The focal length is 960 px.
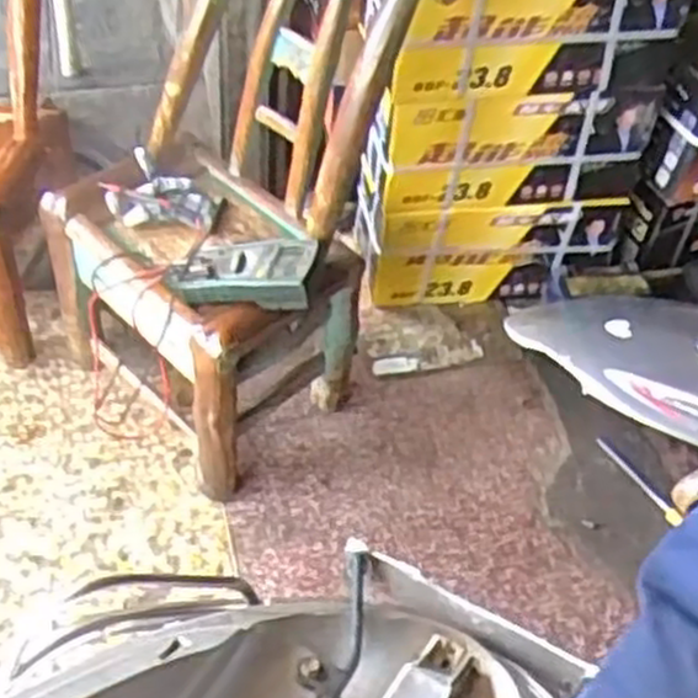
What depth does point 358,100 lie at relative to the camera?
44.96 inches

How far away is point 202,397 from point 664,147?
0.862 meters

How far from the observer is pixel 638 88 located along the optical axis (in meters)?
1.449

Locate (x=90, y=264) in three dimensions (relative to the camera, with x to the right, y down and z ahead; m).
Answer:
(-0.362, -0.119, 1.328)

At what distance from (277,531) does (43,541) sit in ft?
1.068

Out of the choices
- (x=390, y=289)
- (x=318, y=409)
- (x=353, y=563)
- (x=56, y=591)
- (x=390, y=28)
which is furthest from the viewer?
(x=390, y=289)

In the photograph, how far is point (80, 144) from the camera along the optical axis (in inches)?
69.41

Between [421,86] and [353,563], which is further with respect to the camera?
[421,86]

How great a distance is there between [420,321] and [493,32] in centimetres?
52.5

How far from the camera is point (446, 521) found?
141.7cm

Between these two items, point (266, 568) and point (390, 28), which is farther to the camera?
point (266, 568)

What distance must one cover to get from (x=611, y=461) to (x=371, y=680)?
0.895m

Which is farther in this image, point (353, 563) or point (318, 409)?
point (318, 409)

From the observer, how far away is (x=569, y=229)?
162.0 centimetres

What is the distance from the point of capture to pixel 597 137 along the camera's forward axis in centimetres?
149.8

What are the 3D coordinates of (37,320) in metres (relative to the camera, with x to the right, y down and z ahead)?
(-0.535, -0.048, 1.630)

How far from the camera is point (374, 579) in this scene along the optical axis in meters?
0.777

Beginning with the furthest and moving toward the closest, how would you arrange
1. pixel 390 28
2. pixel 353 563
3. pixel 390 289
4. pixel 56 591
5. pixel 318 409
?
pixel 390 289, pixel 318 409, pixel 56 591, pixel 390 28, pixel 353 563

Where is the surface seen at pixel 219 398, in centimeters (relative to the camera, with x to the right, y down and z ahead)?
(-16.5, 6.3, 122.1)

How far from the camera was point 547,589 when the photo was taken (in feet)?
4.414

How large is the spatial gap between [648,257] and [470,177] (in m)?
0.397

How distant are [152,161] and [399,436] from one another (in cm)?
56.1

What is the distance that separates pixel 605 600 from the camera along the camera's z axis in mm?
1333
